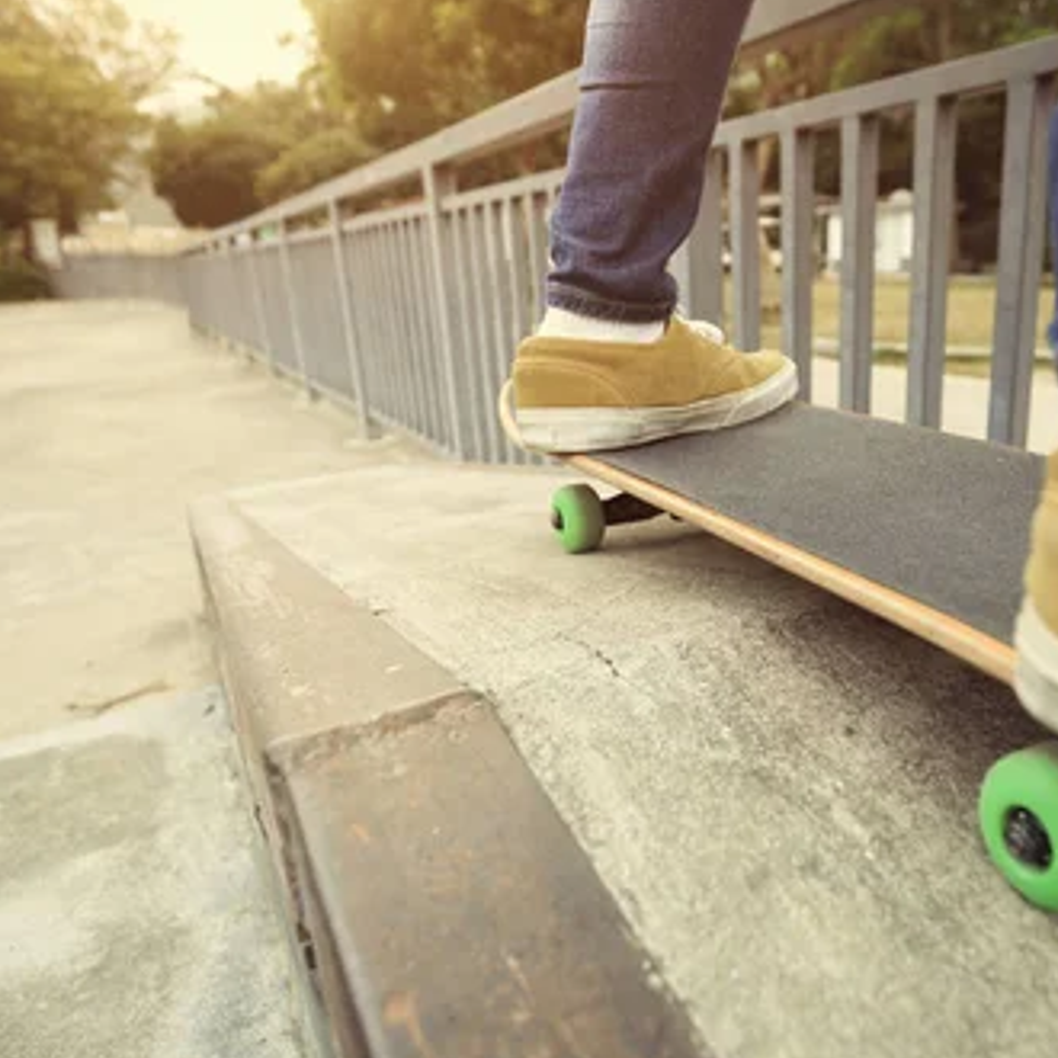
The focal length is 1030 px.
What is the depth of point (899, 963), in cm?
41.2
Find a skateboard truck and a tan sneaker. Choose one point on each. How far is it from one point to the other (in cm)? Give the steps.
Skateboard truck: pixel (594, 514), depth ≈ 78.4 cm
Tan sneaker: pixel (636, 389), depth ≈ 75.0 cm
Gap in the image plane ≈ 9.6 cm
Depth gap = 78.4 − 75.0 = 3.4 cm
Straight-line distance = √(gap in the image plane² + depth gap²) = √(9.6² + 3.4²) = 10.2 cm
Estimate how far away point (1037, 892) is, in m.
0.421
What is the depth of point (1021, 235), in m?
0.825
